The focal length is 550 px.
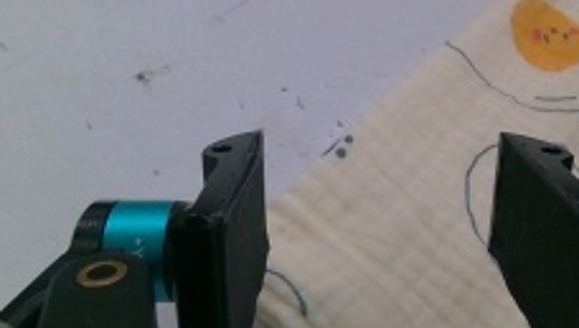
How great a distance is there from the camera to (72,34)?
0.219 metres

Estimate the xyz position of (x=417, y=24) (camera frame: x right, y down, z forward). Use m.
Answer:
(0.053, -0.058, 0.224)

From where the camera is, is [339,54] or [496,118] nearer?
[496,118]

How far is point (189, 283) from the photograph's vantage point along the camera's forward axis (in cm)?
7.6

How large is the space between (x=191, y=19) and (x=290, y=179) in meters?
0.088

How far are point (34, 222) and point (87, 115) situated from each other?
0.042 metres

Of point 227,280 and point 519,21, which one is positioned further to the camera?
point 519,21

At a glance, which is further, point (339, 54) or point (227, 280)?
point (339, 54)

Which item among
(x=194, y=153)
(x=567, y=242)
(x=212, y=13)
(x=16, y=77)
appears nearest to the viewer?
(x=567, y=242)

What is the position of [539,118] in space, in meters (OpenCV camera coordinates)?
(0.088, -0.016, 0.188)

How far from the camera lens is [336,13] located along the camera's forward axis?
22.7cm

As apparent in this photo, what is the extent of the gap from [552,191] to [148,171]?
131mm

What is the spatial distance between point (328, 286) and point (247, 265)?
0.244ft

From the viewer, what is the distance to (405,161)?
18.0cm

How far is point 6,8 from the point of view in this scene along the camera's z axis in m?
0.228

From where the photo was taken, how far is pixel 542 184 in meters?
0.084

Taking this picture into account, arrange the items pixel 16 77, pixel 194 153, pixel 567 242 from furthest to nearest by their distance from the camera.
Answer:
pixel 16 77
pixel 194 153
pixel 567 242

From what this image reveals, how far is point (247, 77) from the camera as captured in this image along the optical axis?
0.205 metres

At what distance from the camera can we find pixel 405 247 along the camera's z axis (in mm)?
164

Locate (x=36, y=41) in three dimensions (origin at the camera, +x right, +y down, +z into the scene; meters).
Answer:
(-0.096, -0.047, 0.217)

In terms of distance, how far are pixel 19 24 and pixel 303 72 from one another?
0.114 meters

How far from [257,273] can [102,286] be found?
3.2 cm

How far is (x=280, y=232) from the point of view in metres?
0.166
